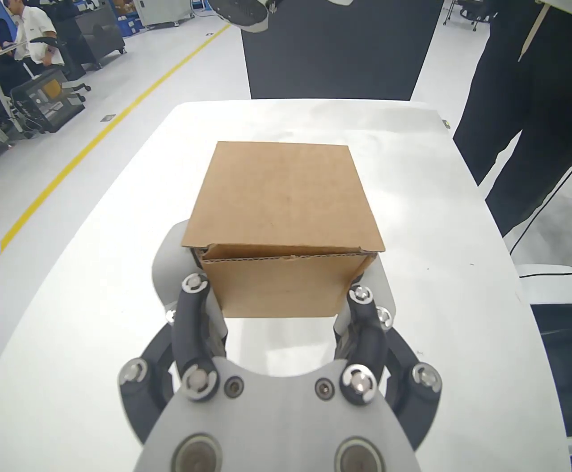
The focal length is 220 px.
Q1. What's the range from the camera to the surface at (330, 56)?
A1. That's 822 mm.

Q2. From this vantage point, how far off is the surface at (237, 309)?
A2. Depth: 128 mm.

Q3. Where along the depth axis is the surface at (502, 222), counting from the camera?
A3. About 674 mm.

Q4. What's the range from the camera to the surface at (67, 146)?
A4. I'd say 1745 mm.

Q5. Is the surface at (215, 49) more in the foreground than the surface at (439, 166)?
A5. No

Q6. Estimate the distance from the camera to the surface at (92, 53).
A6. The depth is 2779 mm.

